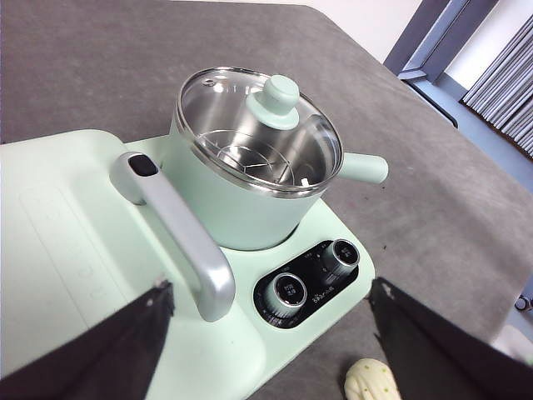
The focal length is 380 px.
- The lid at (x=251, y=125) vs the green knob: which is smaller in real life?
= green knob
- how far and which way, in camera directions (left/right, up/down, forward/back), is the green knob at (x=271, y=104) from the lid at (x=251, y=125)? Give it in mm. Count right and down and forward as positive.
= (18, -12, -23)
